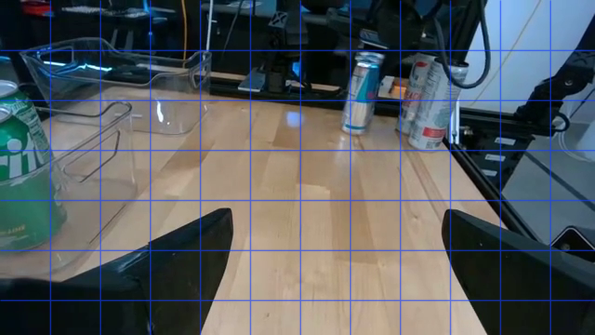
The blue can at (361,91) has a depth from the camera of 54.8 cm.
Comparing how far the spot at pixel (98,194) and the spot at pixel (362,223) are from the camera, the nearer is the spot at pixel (98,194).
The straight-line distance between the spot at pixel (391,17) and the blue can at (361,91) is 14.3 cm.
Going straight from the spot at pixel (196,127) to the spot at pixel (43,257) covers 31.2 cm.
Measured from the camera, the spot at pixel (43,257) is 27.7 cm away.
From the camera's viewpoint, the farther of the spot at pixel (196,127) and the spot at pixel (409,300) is the spot at pixel (196,127).
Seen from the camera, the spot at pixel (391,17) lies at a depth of 42.8 cm.
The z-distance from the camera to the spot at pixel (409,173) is 48.9 cm.
